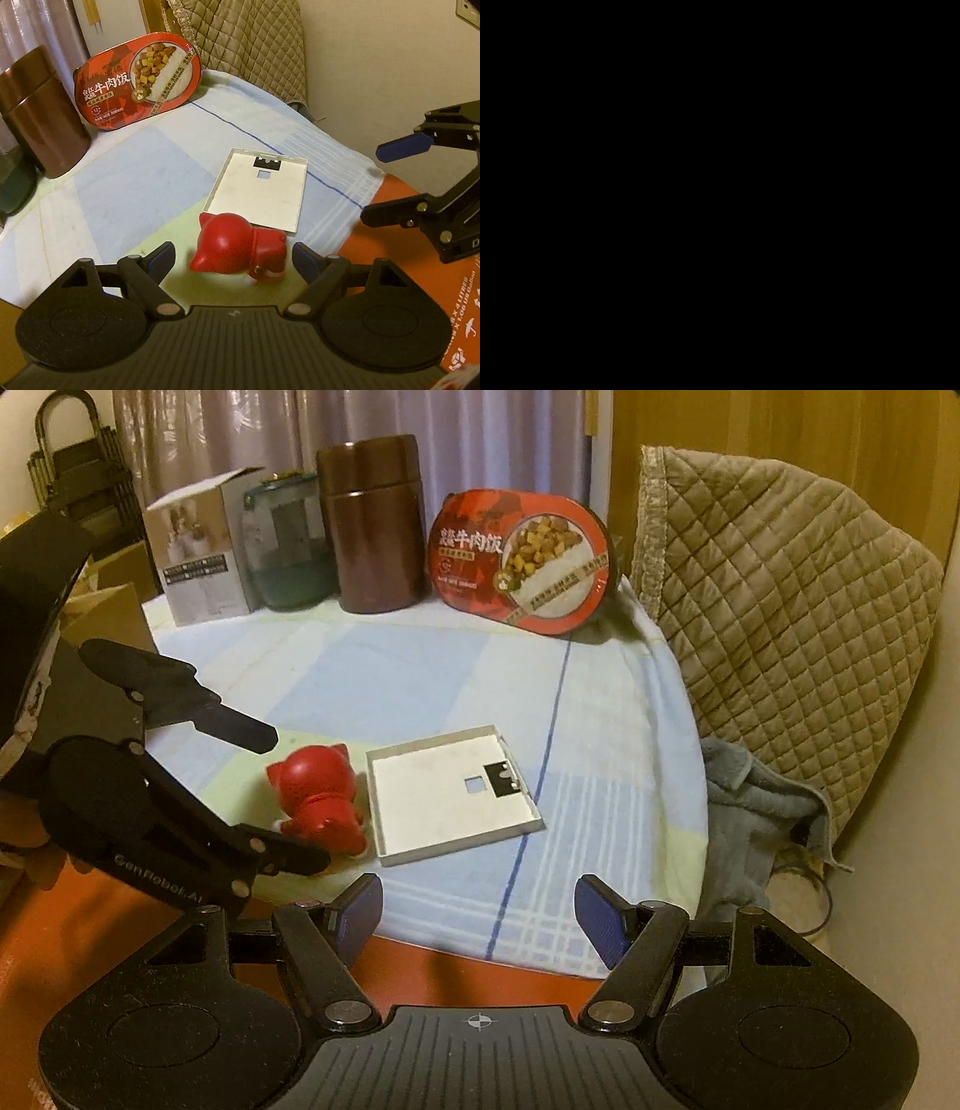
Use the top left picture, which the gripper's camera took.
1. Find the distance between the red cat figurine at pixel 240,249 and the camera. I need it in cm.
14.2cm
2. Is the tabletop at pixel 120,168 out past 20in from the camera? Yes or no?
No
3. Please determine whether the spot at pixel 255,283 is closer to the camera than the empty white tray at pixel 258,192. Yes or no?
Yes
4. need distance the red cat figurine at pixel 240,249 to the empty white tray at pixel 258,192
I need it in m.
0.084m
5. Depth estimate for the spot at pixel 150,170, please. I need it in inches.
10.0in
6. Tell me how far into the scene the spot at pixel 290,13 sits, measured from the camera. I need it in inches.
18.2in
